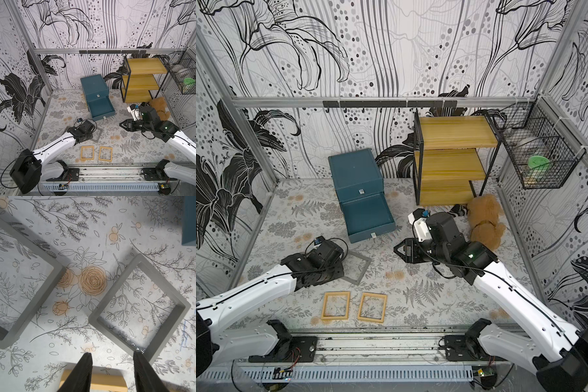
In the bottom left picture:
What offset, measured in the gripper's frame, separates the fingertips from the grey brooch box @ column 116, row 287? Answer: 8 millimeters to the right; 29 millimeters up; 72 millimeters forward
